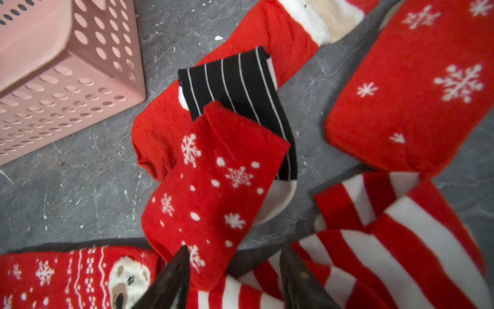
How far ahead along the tool axis is the snowflake sock @ (213, 192) from the TCP?
1. 49 millimeters 2. 26 millimeters
2
In this image, how far are the gripper's fingertips from the black striped sock @ (240, 85)?
1. 72 millimeters 2. 108 millimeters
2
Where do I need to move, side to side and up and down, to be pointing at the snowflake sock @ (213, 192)? (Unit: mm)
Left 16 millimeters and up 18 millimeters.
